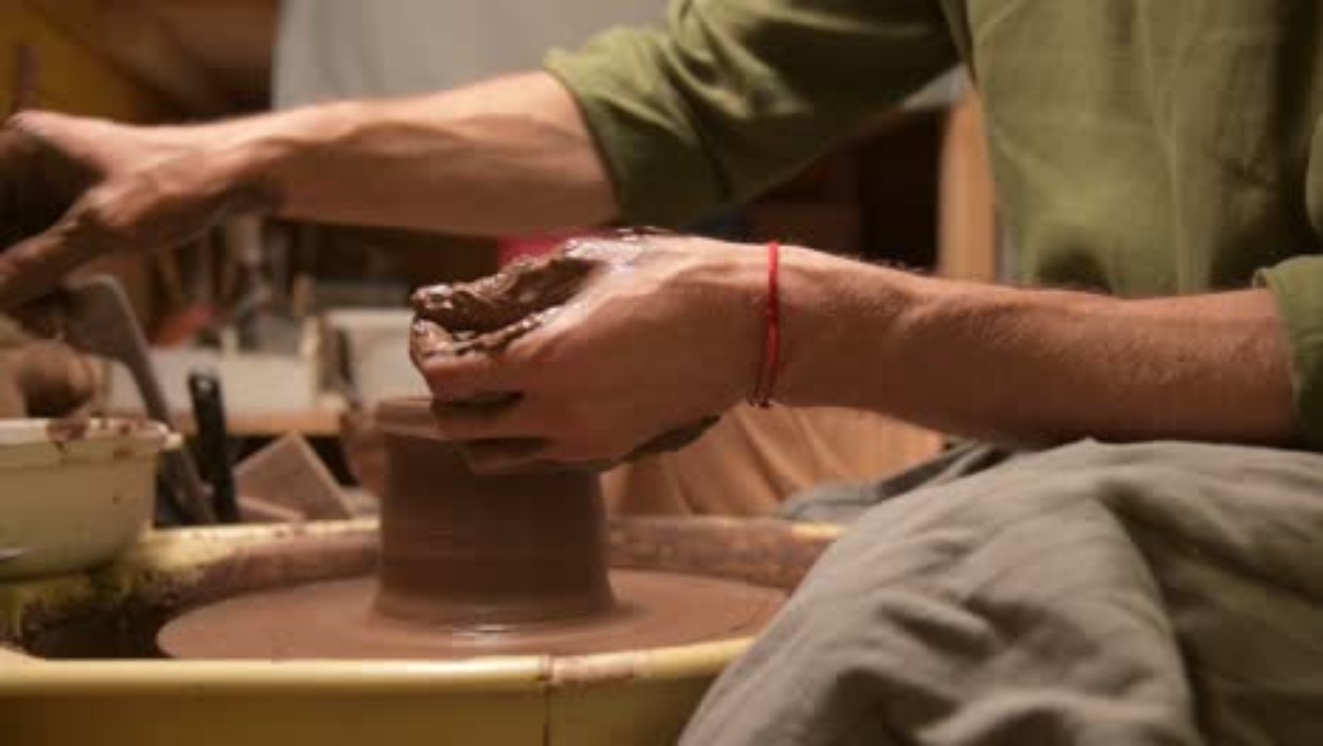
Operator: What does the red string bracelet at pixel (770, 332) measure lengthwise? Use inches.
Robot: Looks like 2.5 inches.
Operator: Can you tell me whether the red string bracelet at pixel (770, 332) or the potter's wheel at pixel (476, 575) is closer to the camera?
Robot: The closer one is the red string bracelet.
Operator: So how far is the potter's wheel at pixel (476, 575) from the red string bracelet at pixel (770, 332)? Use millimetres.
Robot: roughly 219 millimetres
